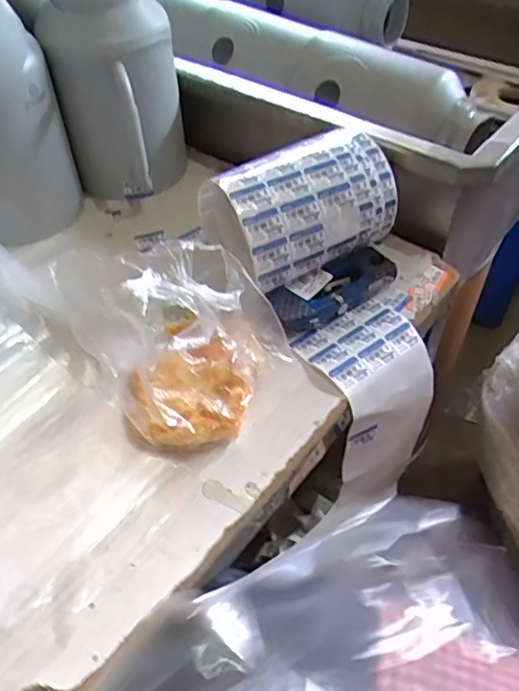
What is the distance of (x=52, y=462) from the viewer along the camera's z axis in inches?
16.96

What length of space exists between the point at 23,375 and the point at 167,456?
0.137 m

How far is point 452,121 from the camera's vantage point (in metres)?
0.681

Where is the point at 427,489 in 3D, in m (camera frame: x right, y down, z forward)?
(0.351, 0.302, 1.217)

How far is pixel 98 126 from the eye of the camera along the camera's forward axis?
618 mm

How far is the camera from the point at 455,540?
294mm

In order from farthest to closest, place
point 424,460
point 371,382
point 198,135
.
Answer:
point 424,460, point 198,135, point 371,382

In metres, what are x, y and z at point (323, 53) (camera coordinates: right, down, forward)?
(0.078, -0.353, 0.735)

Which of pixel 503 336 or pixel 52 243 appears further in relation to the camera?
pixel 503 336

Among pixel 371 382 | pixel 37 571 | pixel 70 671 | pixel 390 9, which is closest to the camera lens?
pixel 70 671

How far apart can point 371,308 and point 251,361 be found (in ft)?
0.477

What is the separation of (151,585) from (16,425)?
169 mm

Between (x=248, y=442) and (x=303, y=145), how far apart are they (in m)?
0.271

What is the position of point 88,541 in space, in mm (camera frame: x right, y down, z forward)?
(-116, 134, 396)

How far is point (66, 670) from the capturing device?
34.1 cm

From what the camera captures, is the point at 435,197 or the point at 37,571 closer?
the point at 37,571

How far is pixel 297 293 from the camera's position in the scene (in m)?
0.535

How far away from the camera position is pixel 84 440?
44.6 cm

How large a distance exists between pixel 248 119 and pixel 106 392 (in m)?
0.361

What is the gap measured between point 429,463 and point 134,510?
91.6 cm

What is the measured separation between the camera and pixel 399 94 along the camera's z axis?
0.688m

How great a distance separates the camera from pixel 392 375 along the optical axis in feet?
1.686
